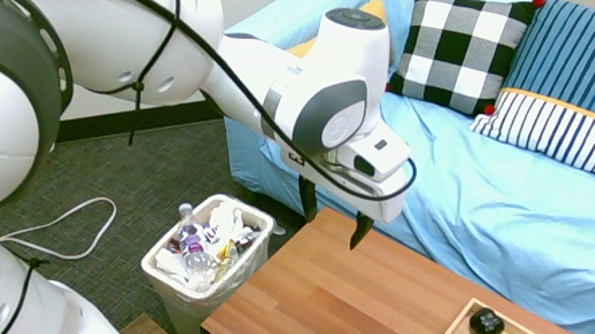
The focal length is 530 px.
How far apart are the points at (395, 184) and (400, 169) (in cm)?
2.1
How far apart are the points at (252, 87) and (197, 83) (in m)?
0.206
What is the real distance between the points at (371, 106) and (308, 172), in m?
0.166
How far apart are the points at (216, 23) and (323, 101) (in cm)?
20.4
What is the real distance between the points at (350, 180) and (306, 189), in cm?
11.1
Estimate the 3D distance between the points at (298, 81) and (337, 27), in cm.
7.7
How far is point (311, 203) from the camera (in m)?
0.836
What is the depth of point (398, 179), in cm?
69.2
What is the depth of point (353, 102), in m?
0.577
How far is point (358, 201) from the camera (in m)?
0.742
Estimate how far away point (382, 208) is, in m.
0.713
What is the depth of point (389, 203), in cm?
69.7
